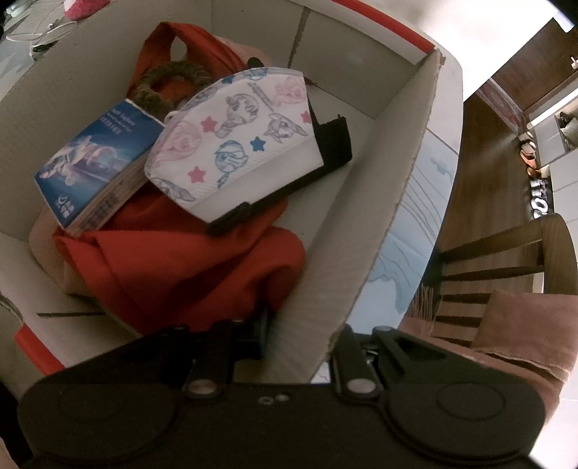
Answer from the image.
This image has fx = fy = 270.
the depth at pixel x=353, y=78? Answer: 7.7 inches or so.
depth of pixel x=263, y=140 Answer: Close to 5.4 inches.
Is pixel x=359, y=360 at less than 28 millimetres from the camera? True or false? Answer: false
